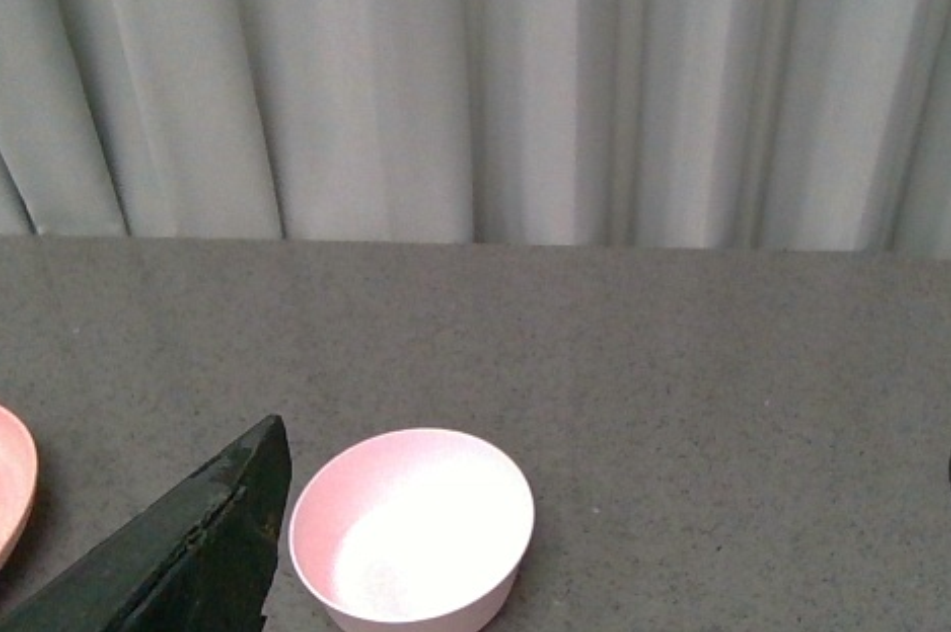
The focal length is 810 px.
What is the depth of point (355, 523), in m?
0.44
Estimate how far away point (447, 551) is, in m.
0.44
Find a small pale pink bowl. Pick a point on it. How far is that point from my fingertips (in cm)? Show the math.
Where the fingertips would meet: pixel (601, 435), depth ≈ 10.0 cm
Small pale pink bowl: pixel (412, 527), depth ≈ 45.3 cm
Forward = object depth - fingertip depth = 45.3 - 10.0 = 35.3 cm
Right of the fingertips ≈ -7.9 cm
Down from the fingertips ≈ 13.1 cm
Distance = √(forward² + right² + down²) = √(35.3² + (-7.9)² + 13.1²) = 38.5 cm
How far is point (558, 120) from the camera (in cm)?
67.2
